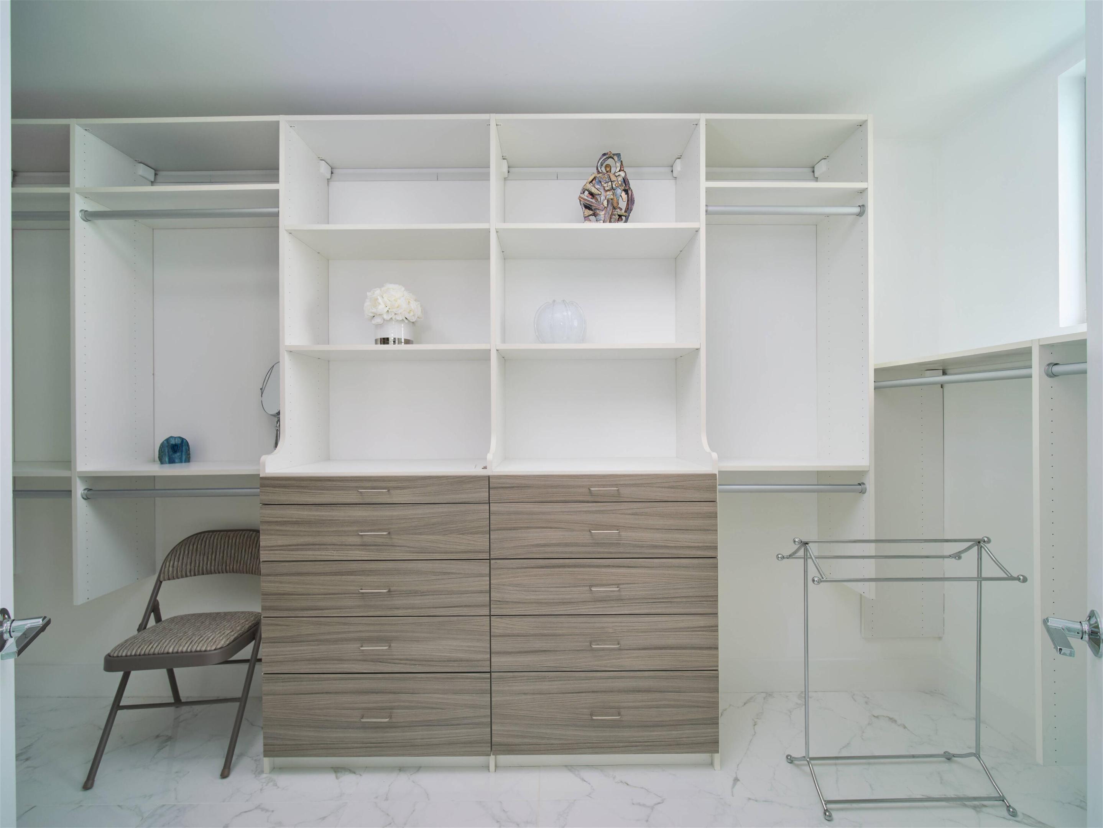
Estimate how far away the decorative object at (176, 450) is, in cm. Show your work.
Endpoints: (157, 451), (190, 451)
Real span ≈ 13.9 cm
Span in pixels = 190 - 157 = 33 px
Focal length ≈ 450 px
Depth = focal length * real span / span in pixels = 450 * 13.9 / 33 = 189.5 cm
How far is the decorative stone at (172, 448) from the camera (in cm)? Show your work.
Endpoints: (157, 450), (190, 450)
Real span ≈ 13.9 cm
Span in pixels = 190 - 157 = 33 px
Depth = focal length * real span / span in pixels = 450 * 13.9 / 33 = 189.5 cm
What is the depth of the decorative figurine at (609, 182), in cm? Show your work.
Endpoints: (609, 151), (609, 222)
Real span ≈ 28.8 cm
Span in pixels = 222 - 151 = 71 px
Depth = focal length * real span / span in pixels = 450 * 28.8 / 71 = 182.5 cm
